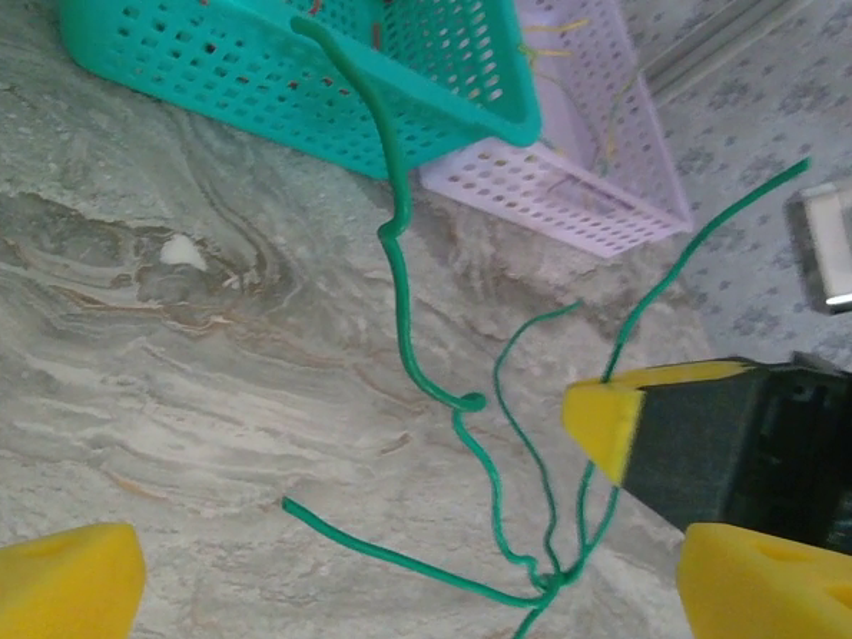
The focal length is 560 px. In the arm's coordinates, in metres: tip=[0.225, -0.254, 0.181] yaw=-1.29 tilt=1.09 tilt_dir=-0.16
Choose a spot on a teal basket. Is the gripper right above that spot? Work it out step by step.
Teal basket: pixel (446, 65)
Where the gripper would land: (128, 602)
Gap right in the image ≈ 0.110 m
Gap up in the image ≈ 0.325 m
Image right, in the arm's axes = (cos(yaw), sin(yaw)) = (cos(-1.29), sin(-1.29)) = (0.277, -0.961)
Image up, in the arm's axes = (-sin(yaw), cos(yaw)) = (0.961, 0.277)
Move = gap right × image right + gap up × image up = 0.110 × (0.277, -0.961) + 0.325 × (0.961, 0.277) = (0.343, -0.016) m
New position = tip + move = (0.225, -0.254) + (0.343, -0.016) = (0.568, -0.270) m
Distance to move = √(0.343² + (-0.016)²) = 0.343 m
Lined up (within 0.02 m)? 0.343 ≥ 0.02, so no
